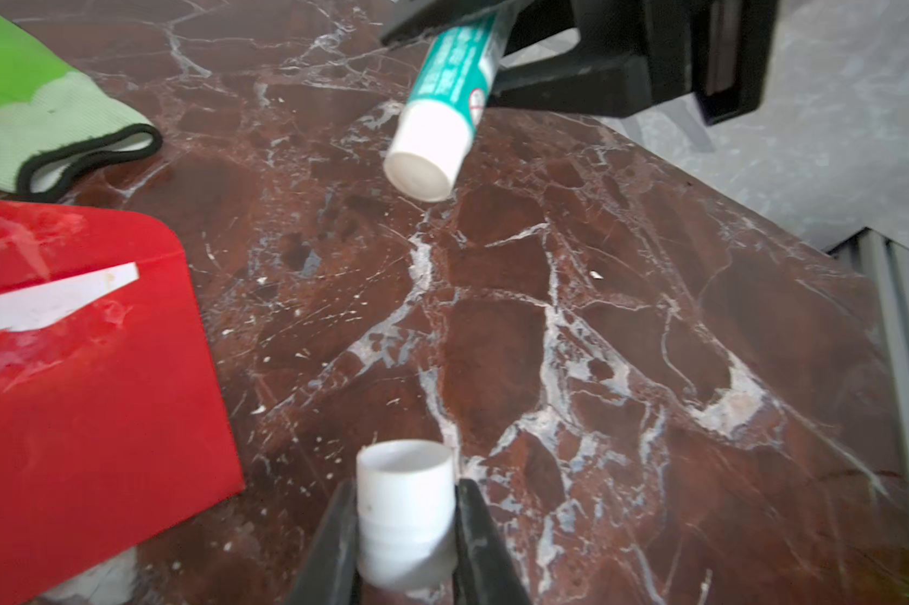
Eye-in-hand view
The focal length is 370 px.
- Is it false or true that the small white cap at (405, 504) lies on the side of the red envelope opposite the left?
- true
- Using a depth slice that isolates whichever of the red envelope and the small white cap at (405, 504) is nearer, would the slice contain the small white cap at (405, 504)?
- yes
- After rotating the picture a whole turn, is the red envelope on the left or right of the small white cap at (405, 504)?
- left
- Sorting items by how far they are from the camera, farthest first, does the small white cap at (405, 504) come after the red envelope?
- yes
